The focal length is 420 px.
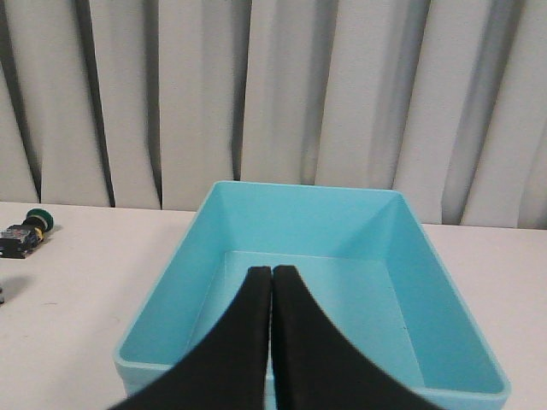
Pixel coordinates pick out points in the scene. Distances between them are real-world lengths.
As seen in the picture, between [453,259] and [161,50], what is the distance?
49.1 centimetres

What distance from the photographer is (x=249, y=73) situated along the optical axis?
58.6cm

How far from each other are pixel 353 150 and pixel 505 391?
1.390 feet

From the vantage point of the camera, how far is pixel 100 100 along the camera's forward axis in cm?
63.1

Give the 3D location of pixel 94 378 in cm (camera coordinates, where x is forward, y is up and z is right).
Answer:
(37.7, -16.3, -15.6)

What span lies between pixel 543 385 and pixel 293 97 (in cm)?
44.3

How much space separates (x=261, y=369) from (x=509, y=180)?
675 mm

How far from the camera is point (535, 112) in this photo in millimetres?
587

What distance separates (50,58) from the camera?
590mm

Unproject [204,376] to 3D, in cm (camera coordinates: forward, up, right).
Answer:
(6.4, -2.8, -1.0)

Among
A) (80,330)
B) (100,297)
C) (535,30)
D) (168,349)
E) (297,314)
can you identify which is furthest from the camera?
(535,30)

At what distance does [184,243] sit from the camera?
399 mm

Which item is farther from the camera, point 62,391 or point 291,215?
point 291,215

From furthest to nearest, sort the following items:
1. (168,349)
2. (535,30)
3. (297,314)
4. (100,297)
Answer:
(535,30) > (100,297) > (168,349) > (297,314)

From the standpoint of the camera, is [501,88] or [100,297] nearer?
[100,297]

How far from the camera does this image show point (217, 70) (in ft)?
1.940

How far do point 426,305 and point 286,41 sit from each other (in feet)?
1.247

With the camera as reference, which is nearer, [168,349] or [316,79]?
[168,349]

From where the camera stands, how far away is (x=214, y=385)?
0.062 metres

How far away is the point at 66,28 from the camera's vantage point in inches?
22.78

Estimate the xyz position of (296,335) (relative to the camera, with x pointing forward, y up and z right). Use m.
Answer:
(0.079, -0.026, 0.005)

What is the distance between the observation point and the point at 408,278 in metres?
0.443
